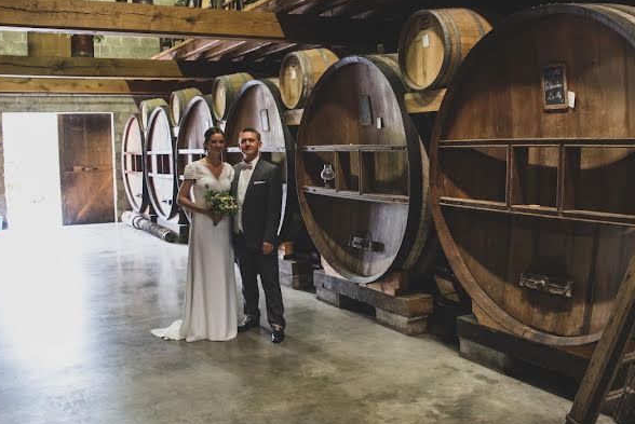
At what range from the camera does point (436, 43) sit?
159 inches

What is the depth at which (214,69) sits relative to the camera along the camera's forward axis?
939 cm

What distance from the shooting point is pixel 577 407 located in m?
2.90

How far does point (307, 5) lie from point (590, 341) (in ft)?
13.9

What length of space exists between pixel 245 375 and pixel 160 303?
2049 millimetres

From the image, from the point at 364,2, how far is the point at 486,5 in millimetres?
1120

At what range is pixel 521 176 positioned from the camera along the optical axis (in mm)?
3623

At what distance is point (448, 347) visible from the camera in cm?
430

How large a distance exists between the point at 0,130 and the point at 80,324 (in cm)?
870

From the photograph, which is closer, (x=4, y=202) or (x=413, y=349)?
(x=413, y=349)

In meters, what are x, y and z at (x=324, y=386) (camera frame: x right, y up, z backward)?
(0.04, -0.97, -3.67)

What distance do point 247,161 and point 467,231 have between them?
65.8 inches

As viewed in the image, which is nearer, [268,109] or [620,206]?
[620,206]

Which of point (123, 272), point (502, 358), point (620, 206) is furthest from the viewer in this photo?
point (123, 272)

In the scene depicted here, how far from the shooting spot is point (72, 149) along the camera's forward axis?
1284 cm

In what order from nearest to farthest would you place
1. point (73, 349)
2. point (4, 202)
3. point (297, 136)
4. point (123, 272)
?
point (73, 349), point (297, 136), point (123, 272), point (4, 202)

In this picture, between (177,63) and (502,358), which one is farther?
(177,63)

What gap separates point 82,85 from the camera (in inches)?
442

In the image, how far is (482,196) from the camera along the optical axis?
4.04 meters

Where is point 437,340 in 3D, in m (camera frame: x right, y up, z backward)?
(0.82, -0.87, -4.48)

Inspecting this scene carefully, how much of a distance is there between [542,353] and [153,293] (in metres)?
3.73

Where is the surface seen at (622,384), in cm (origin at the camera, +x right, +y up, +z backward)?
(144, -82, -310)

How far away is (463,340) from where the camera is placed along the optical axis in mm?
4037
